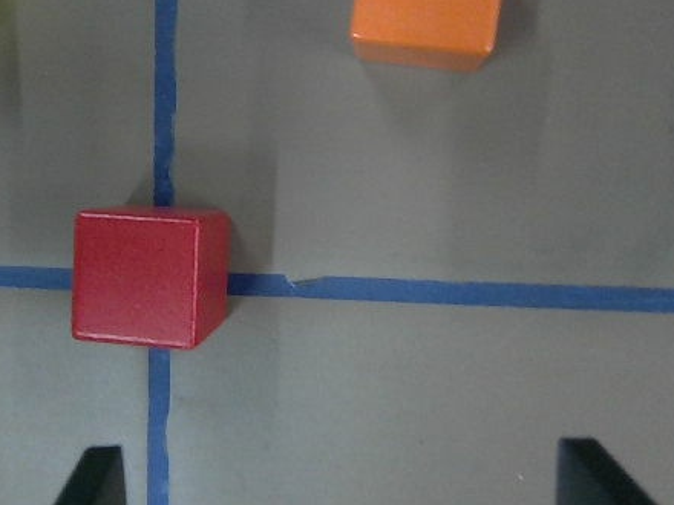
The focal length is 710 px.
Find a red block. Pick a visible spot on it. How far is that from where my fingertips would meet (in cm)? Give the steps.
Where the fingertips would meet: pixel (335, 458), depth ~ 16.0 cm
Red block: pixel (152, 263), depth ~ 26.4 cm
Forward = object depth - fingertip depth = 26.4 - 16.0 = 10.4 cm
Right of the fingertips ~ -6.0 cm
Down from the fingertips ~ -3.5 cm
Straight-line distance = sqrt(forward**2 + right**2 + down**2) = sqrt(10.4**2 + (-6.0)**2 + (-3.5)**2) = 12.5 cm
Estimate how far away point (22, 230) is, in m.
0.324
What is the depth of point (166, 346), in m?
0.265
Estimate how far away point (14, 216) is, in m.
0.324
